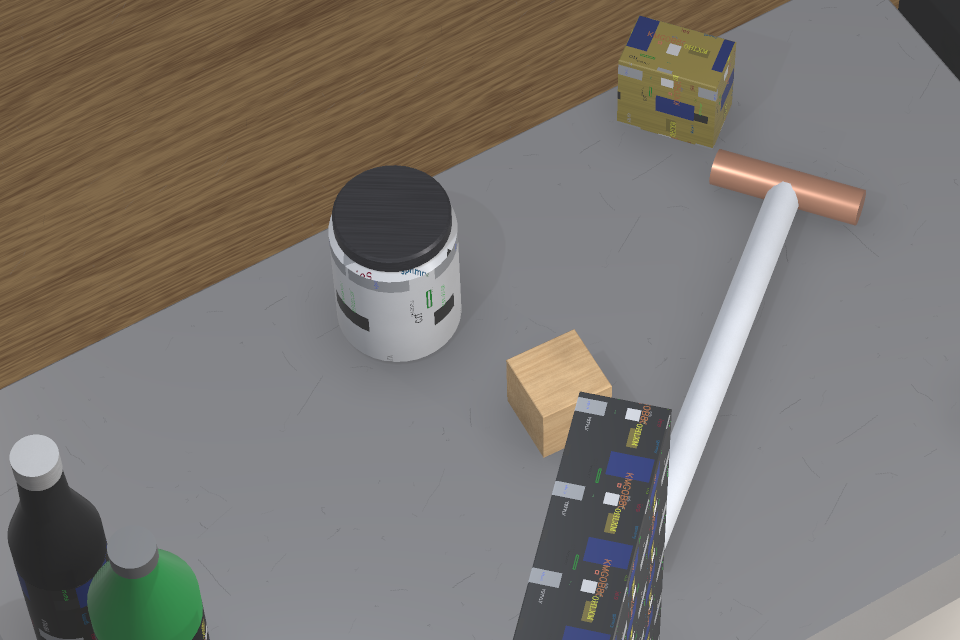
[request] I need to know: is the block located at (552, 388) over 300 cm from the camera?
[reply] no
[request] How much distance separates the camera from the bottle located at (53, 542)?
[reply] 196 cm or so.
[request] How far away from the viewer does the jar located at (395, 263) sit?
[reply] I'd say 211 cm.
